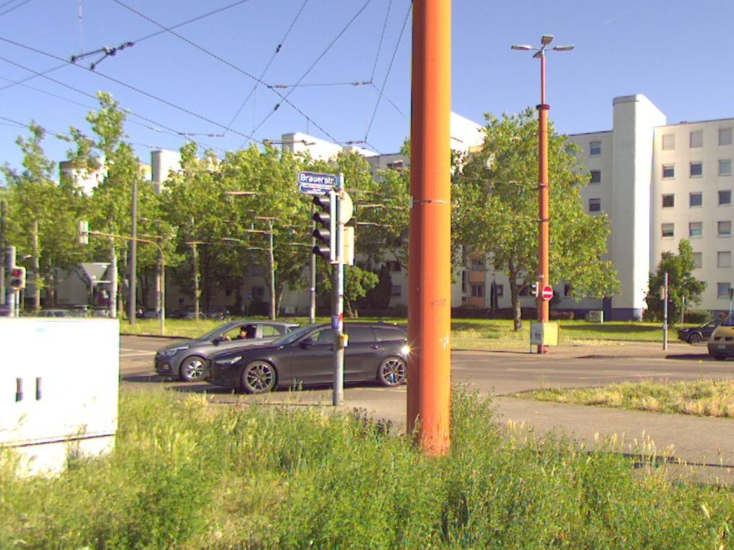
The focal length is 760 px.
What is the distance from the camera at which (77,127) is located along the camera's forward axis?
48.0 meters

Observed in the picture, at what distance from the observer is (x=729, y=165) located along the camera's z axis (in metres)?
66.8

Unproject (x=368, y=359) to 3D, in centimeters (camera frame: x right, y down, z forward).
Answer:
(7, 179, 1670)

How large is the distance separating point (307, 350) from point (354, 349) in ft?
3.78

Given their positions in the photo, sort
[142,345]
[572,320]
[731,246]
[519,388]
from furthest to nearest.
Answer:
[731,246], [572,320], [142,345], [519,388]

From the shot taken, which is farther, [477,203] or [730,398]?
[477,203]

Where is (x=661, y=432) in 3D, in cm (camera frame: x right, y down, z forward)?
(364, 187, 892)

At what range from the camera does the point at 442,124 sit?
7.76 metres

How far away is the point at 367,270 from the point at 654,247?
28388 millimetres

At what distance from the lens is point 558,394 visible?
1303 centimetres

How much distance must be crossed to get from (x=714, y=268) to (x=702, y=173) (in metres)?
8.75

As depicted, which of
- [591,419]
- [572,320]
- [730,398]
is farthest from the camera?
[572,320]

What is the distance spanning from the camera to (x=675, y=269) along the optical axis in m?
57.0

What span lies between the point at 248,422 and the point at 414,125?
3.36m

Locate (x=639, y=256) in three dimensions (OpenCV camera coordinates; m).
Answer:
(25.72, -1.68, 68.68)

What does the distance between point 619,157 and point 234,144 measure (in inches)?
1359

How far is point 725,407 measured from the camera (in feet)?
35.9

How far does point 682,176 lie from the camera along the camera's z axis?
2727 inches

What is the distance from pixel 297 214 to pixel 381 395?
46.1m

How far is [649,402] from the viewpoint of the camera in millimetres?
11828

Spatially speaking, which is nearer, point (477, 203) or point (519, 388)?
point (519, 388)

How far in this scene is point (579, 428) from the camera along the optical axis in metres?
9.37

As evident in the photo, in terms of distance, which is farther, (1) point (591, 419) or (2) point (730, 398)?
(2) point (730, 398)
